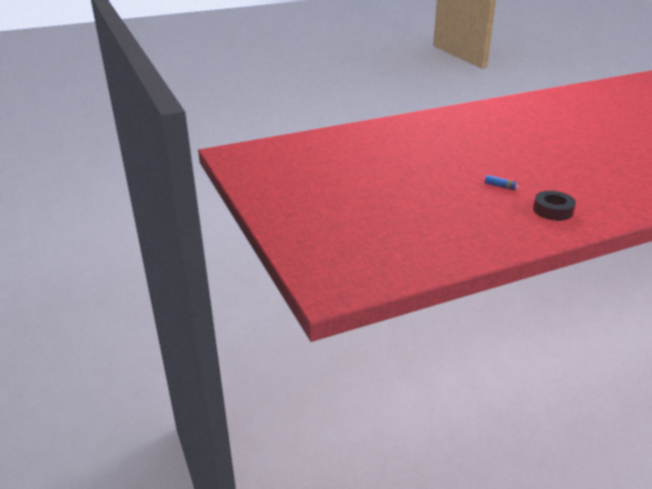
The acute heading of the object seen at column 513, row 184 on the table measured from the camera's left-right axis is 32°.
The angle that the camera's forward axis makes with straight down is 57°.
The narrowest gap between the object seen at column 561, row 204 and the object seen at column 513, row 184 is 4.3 cm.
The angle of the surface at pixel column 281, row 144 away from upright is 90°.
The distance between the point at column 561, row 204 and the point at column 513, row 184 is 7.9 cm.
